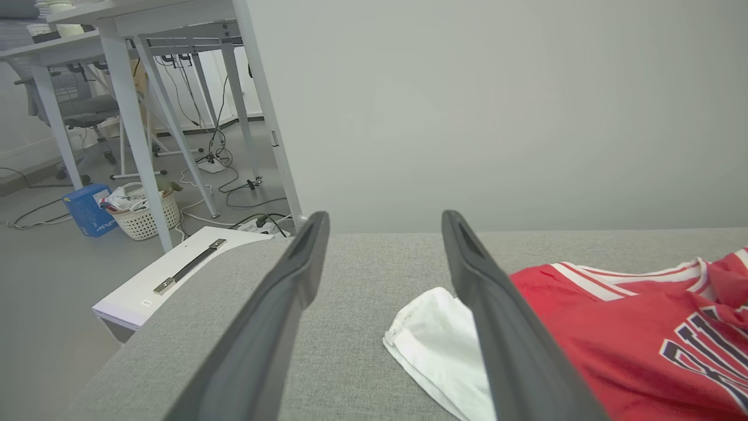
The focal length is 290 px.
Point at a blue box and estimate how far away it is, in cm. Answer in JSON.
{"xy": [94, 221], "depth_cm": 117.5}
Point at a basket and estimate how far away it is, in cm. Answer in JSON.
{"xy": [136, 221], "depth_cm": 109.4}
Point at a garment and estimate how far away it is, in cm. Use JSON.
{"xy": [647, 329], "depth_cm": 19.3}
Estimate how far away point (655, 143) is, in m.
0.46
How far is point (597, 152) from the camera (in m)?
0.49
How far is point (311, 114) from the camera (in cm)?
55.6
